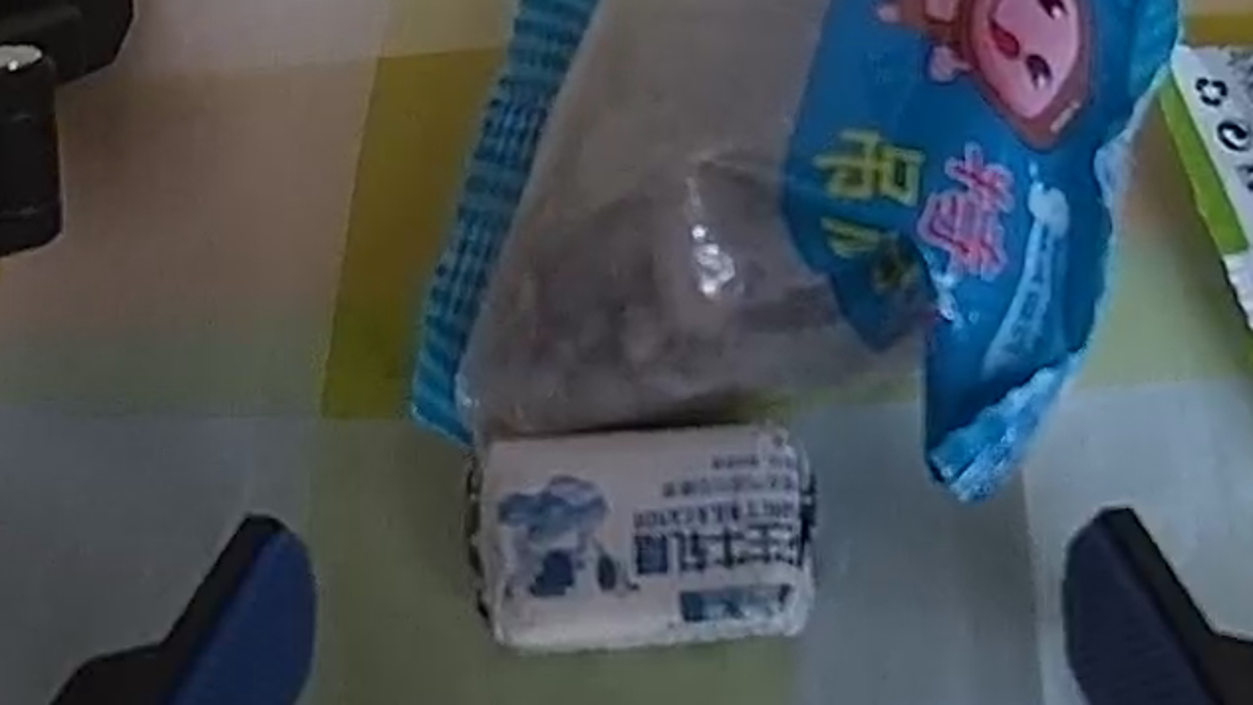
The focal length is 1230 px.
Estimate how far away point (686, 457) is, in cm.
12.1
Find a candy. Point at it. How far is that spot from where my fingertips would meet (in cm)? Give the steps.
Where the fingertips would meet: pixel (702, 559), depth ≈ 12.9 cm
Candy: pixel (650, 535), depth ≈ 11.8 cm
Ahead = object depth - fingertip depth = 11.8 - 12.9 = -1.1 cm
Right of the fingertips ≈ -0.5 cm
Down from the fingertips ≈ -0.6 cm
Total distance = √(ahead² + right² + down²) = √((-1.1)² + (-0.5)² + (-0.6)²) = 1.3 cm
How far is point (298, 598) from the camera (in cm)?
10.8
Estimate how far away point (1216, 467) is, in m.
0.129
